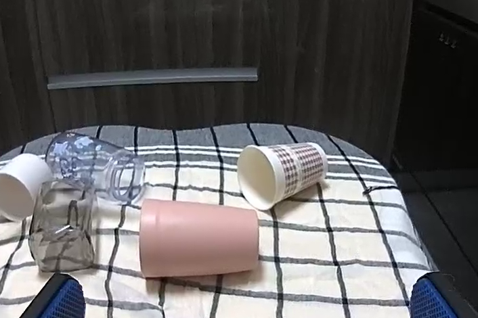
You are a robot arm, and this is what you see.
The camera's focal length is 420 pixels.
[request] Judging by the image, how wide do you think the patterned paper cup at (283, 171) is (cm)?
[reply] 6.4
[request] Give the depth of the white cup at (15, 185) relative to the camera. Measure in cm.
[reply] 43.2
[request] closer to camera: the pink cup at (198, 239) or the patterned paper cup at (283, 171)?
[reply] pink cup
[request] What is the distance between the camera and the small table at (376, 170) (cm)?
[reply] 57.2
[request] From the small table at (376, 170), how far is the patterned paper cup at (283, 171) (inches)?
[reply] 7.1
